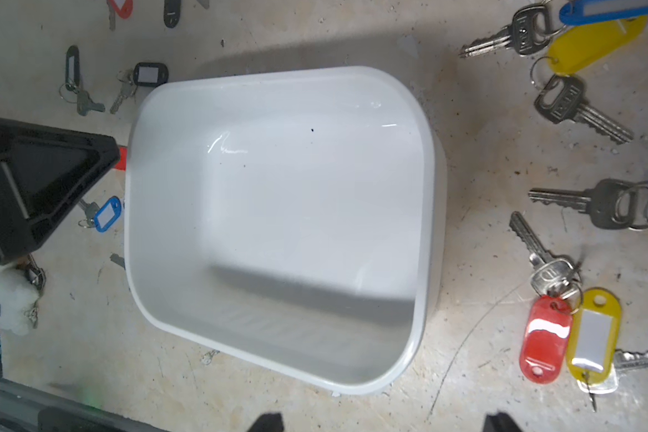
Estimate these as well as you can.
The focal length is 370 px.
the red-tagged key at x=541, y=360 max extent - 1.9 inches
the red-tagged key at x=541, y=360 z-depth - 8.4 inches
